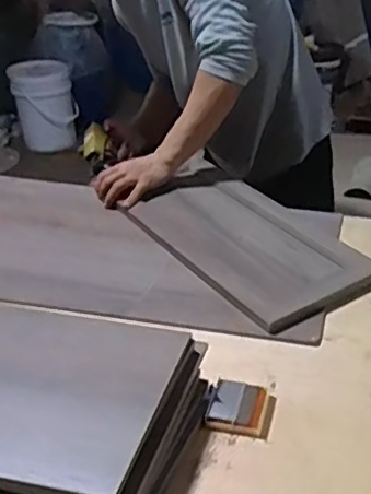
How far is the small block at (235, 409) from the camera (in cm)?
76.6
